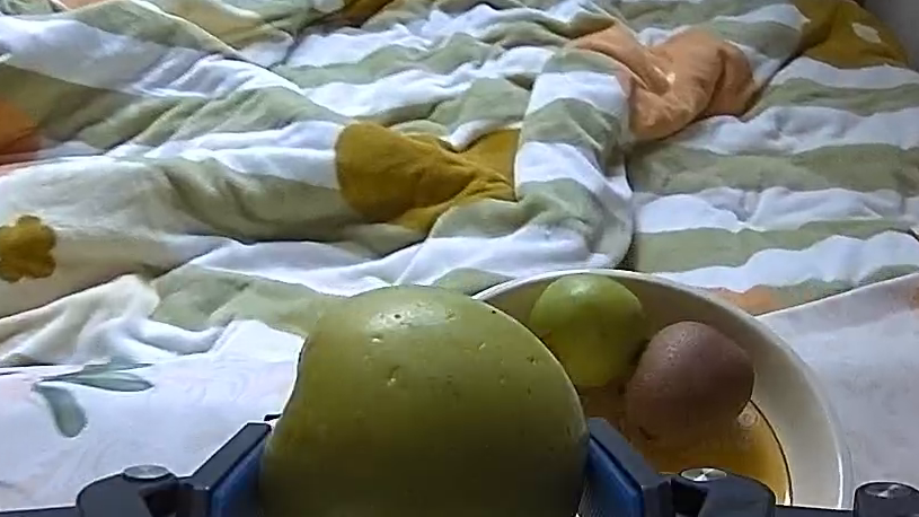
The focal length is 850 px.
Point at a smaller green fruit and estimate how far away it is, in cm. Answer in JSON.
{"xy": [592, 329], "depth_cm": 34.7}
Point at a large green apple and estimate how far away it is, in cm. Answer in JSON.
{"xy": [425, 440], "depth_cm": 11.5}
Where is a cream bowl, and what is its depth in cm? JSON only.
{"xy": [812, 419], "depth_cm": 33.0}
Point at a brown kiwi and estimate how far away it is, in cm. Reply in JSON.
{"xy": [688, 382], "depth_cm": 33.1}
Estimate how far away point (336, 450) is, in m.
0.117
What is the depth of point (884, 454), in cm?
34.5
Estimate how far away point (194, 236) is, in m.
0.718
